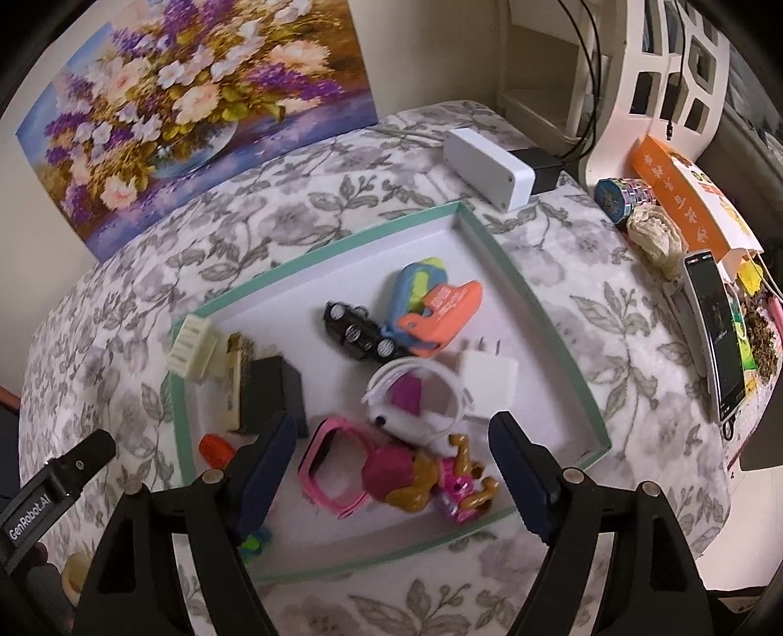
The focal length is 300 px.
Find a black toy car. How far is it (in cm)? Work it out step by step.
Position in the image: (359, 333)
Edges: (346, 354), (376, 323)
Size in pixels = √((376 - 346)² + (354 - 323)²) = 43 px
True size ≈ 3.0 cm
Distance from the camera = focal length · true size / size in pixels = 300 · 3.0 / 43 = 20.9 cm
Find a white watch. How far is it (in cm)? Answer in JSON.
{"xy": [399, 425], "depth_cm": 15.5}
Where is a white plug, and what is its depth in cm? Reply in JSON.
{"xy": [486, 374], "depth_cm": 17.6}
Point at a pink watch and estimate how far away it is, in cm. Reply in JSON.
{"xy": [335, 464], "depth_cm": 19.1}
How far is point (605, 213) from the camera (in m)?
0.26
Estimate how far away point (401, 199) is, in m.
0.29
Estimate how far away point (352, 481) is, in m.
0.18
